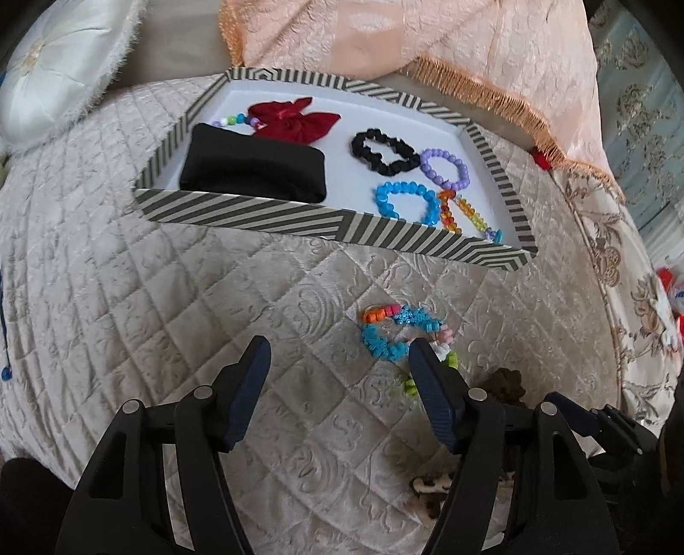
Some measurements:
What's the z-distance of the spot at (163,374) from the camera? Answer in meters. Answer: 0.12 meters
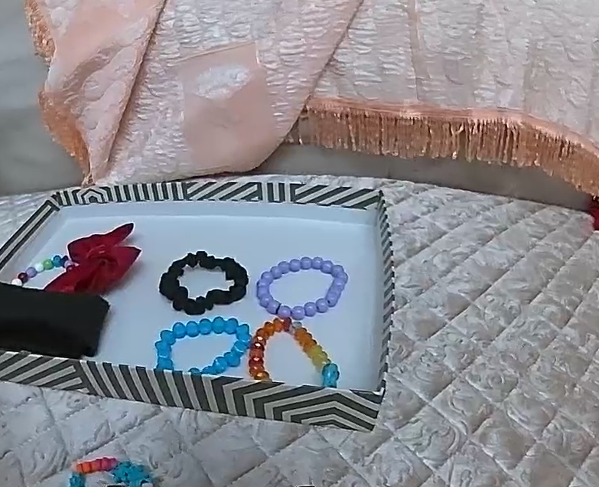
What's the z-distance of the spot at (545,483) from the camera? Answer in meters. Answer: 0.22 meters
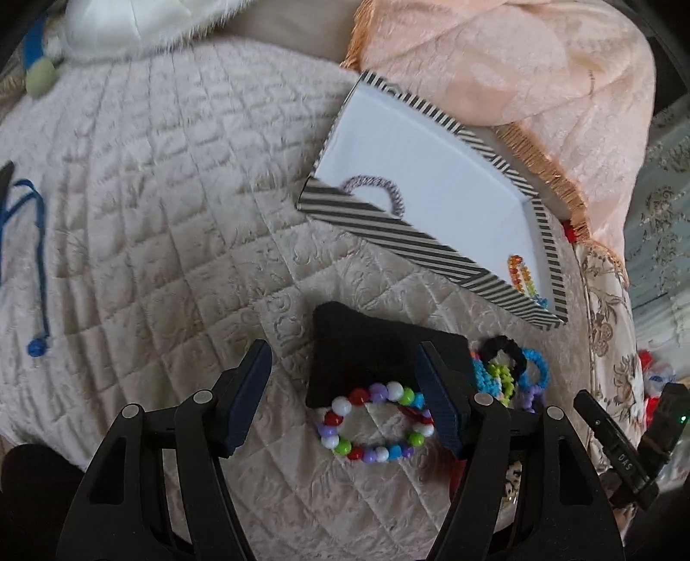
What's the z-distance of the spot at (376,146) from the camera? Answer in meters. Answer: 0.24 meters
